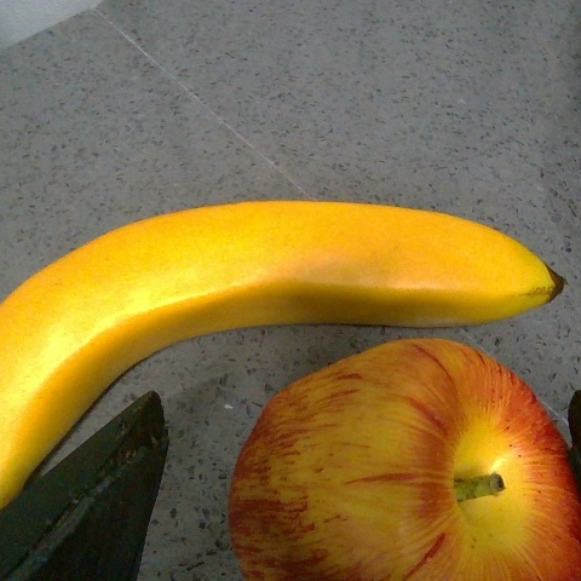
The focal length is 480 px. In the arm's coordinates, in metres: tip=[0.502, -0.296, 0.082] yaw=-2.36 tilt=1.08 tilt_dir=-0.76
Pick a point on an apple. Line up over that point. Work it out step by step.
Apple: pixel (409, 473)
Spot straight below the gripper: (355, 399)
Error right in the image ~ 0.007 m
Error up in the image ~ -0.018 m
Image right, in the arm's axes = (cos(yaw), sin(yaw)) = (cos(-2.36), sin(-2.36)) = (-0.710, -0.704)
Image up, in the arm's axes = (-sin(yaw), cos(yaw)) = (0.704, -0.710)
Move = error right * image right + error up * image up = 0.007 * (-0.710, -0.704) + (-0.018) * (0.704, -0.710) = (-0.018, 0.008) m
Goal = tip + move = (0.502, -0.296) + (-0.018, 0.008) = (0.484, -0.288) m
Length of the move = sqrt((-0.018)**2 + 0.008**2) = 0.01970 m
Lined up before the move (within 0.02 m)? 0.01970 < 0.02, so yes
